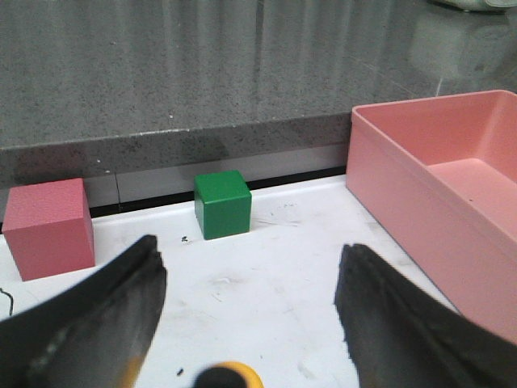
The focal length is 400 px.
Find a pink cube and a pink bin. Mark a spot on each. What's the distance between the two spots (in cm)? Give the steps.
Pink cube: pixel (47, 230), depth: about 32.5 cm
Pink bin: pixel (418, 193), depth: about 36.1 cm
Difference across the image: about 31.9 cm
Depth difference = 36.1 - 32.5 = 3.6 cm
Straight-line distance = sqrt(difference across the image^2 + depth difference^2) = sqrt(31.9^2 + 3.6^2) = 32.1 cm
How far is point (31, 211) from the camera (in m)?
0.331
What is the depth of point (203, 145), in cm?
41.3
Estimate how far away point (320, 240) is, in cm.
41.1
